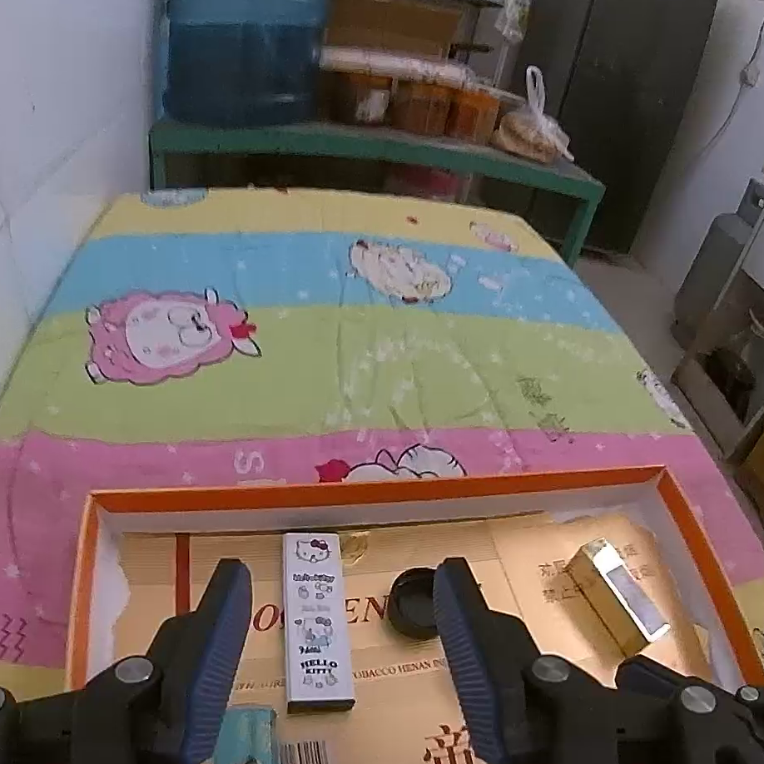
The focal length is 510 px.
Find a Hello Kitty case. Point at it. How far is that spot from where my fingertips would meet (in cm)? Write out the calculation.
Where the fingertips would meet: pixel (345, 571), depth ≈ 13.1 cm
Hello Kitty case: pixel (312, 565), depth ≈ 20.7 cm
Forward = object depth − fingertip depth = 20.7 − 13.1 = 7.6 cm
Right of the fingertips ≈ -1.4 cm
Down from the fingertips ≈ 1.8 cm
Distance = √(forward² + right² + down²) = √(7.6² + (-1.4)² + 1.8²) = 7.9 cm
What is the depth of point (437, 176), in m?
1.314
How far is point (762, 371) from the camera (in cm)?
107.2
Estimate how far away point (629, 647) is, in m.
0.199
